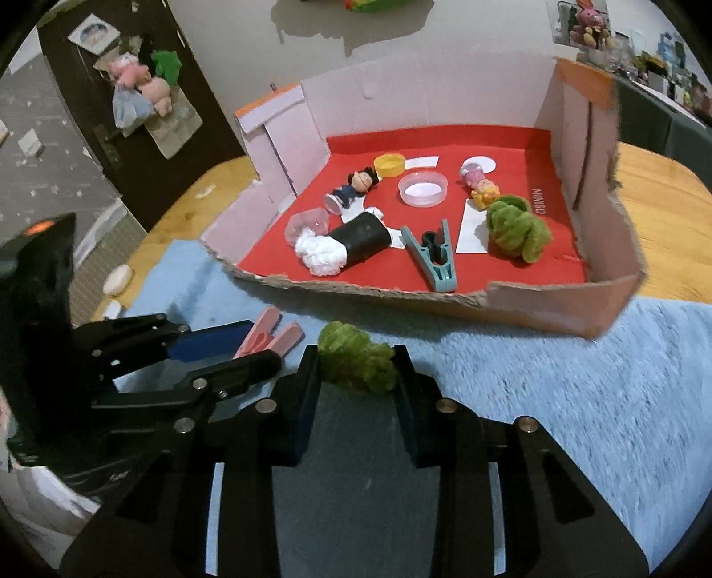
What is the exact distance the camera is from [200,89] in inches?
42.21

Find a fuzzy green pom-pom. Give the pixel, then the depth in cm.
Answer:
[356,358], 10.5 cm

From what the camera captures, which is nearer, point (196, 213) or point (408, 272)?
point (408, 272)

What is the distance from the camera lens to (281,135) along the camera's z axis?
0.776 feet

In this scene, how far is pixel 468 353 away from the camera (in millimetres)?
123

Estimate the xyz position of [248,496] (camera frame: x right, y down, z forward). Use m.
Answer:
(-0.022, 0.044, 0.043)

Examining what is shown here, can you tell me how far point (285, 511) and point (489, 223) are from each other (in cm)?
19.2

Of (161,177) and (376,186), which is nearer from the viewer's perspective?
(376,186)

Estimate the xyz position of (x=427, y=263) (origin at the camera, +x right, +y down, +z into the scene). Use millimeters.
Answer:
(40, -14, 144)

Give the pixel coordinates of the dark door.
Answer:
(134, 111)

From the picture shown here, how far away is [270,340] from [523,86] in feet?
0.922

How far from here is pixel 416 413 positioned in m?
0.076

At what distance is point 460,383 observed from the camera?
0.382 feet

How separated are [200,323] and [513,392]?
223 millimetres

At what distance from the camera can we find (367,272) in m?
0.170

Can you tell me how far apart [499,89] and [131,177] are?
140.4 cm

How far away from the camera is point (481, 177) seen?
180mm

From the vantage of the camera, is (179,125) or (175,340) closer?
(175,340)

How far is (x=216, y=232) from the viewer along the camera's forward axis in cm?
19.8
